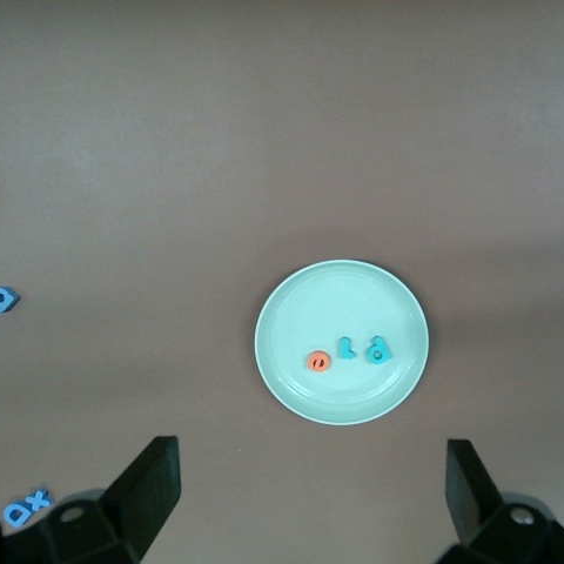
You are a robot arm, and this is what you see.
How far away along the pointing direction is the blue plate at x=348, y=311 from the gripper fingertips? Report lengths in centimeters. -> about 36.9cm
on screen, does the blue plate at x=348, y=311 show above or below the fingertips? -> above
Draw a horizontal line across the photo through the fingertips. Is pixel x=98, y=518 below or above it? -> below
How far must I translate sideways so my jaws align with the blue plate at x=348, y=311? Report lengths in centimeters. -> right 1.6cm
